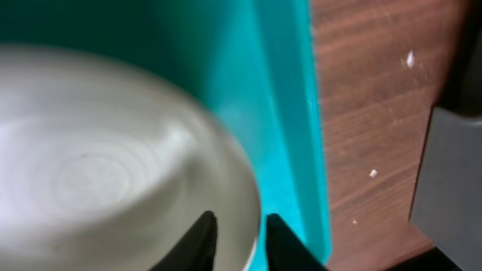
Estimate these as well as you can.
### left/right distance from the fingertips to the teal tray at (227,47)
0.5cm to the left.

### How far in the gripper's pointing direction does the teal tray at (227,47) lie beyond the fingertips?
3.5cm.

